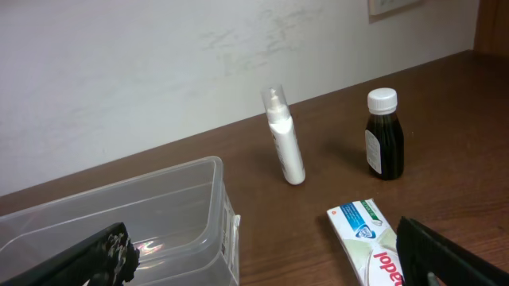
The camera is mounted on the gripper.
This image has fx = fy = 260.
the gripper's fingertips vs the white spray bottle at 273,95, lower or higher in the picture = lower
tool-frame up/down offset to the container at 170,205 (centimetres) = 14.5 down
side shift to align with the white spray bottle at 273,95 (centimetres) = 2.6 right
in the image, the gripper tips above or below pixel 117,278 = above
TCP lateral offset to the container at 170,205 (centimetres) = 10.8 left
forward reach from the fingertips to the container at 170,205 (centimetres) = 20.0
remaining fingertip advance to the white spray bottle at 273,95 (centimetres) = 26.0
